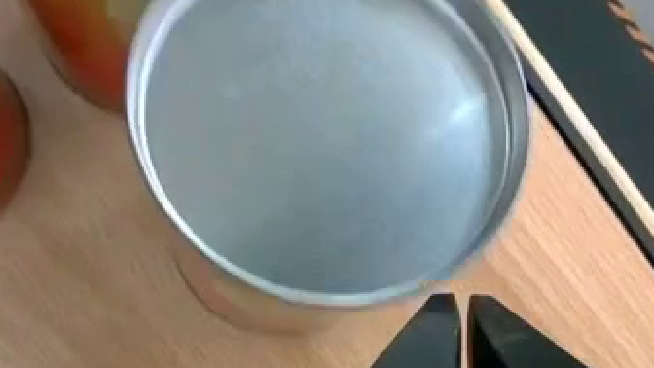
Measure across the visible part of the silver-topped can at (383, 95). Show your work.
Actual span ≈ 6.5 cm
Endpoints: (146, 177), (512, 51)
Span in pixels = √((512 − 146)² + (177 − 51)²) = 387 px
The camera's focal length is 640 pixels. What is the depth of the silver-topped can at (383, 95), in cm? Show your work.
Distance from the camera = focal length × actual span / span in pixels = 640 × 6.5 / 387 = 10.7 cm
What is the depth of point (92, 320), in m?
0.17
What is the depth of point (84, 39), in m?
0.14
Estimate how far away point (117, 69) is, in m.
0.15
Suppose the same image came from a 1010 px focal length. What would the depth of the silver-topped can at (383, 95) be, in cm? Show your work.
Distance from the camera = focal length × actual span / span in pixels = 1010 × 6.5 / 387 = 17.0 cm
